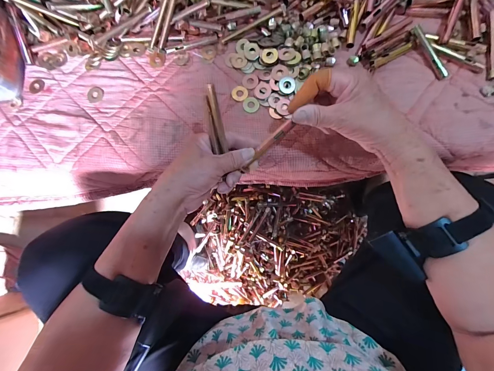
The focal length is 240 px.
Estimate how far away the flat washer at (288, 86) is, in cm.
35.1
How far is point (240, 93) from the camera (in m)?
0.360
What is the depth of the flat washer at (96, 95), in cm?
37.5
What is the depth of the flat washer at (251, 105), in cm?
36.0
